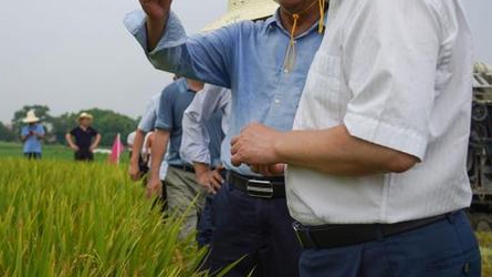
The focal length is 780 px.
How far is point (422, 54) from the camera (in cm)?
125.5
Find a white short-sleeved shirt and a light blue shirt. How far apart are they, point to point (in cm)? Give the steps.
White short-sleeved shirt: at (390, 90), depth ~ 124.3 cm
Light blue shirt: at (238, 68), depth ~ 211.8 cm
Difference in the image plane ~ 13.5 cm
Depth difference = 211.8 - 124.3 = 87.5 cm
Distance = sqrt(difference in the image plane**2 + depth difference**2) = sqrt(13.5**2 + 87.5**2) = 88.5 cm
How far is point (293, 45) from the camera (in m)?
2.000
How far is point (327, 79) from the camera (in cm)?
140.4
